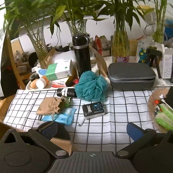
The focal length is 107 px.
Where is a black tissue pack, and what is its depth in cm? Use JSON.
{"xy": [93, 110], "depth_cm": 36.9}
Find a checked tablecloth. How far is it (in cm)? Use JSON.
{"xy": [122, 112], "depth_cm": 38.1}
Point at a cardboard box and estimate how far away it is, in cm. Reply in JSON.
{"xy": [63, 143], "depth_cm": 16.5}
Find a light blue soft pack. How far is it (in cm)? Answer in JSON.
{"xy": [61, 115], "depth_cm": 38.6}
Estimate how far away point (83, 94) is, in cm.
39.1
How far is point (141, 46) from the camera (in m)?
0.503
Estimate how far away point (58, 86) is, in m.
0.525
